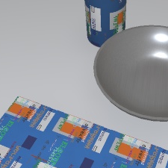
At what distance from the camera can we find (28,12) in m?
0.492

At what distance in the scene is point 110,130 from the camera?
0.312 metres

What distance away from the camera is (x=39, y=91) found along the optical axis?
389 mm

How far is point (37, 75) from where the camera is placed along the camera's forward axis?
0.406 m

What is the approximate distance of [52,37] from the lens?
1.482 feet

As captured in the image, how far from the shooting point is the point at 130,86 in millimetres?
379
